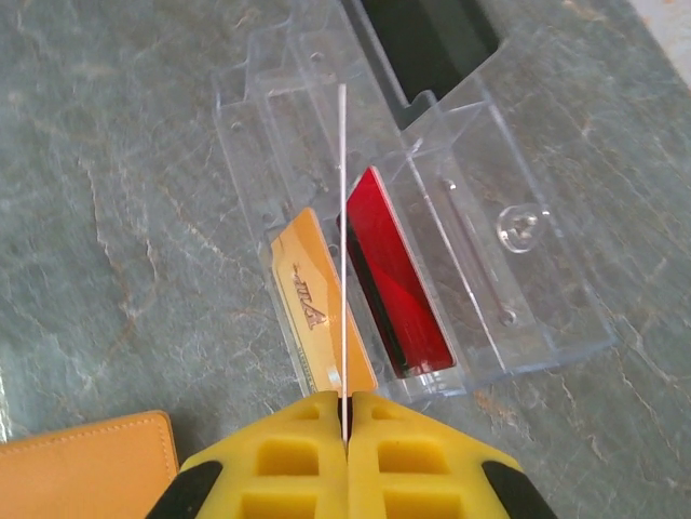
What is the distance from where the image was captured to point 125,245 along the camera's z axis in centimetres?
22.9

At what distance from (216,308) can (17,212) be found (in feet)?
0.40

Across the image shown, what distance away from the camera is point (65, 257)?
0.22 m

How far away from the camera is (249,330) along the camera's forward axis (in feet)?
0.73

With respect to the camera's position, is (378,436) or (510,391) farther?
(510,391)

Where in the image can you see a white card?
[343,249]

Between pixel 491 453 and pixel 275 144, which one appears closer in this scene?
pixel 491 453

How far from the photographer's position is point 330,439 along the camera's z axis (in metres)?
0.07

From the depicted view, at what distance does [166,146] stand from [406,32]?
153 millimetres

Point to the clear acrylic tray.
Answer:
(540, 313)

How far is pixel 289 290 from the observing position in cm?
21.5

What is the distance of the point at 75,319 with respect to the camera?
0.703 ft

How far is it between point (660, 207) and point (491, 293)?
0.18m

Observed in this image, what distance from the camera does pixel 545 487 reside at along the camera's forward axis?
216mm

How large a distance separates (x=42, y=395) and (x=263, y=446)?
0.633 ft

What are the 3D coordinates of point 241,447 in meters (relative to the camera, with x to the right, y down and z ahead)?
(-0.017, 0.031, 0.067)

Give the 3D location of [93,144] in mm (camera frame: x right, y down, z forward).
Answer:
(-150, -65, 244)

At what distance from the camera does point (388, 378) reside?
0.673 ft

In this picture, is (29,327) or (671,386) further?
(671,386)
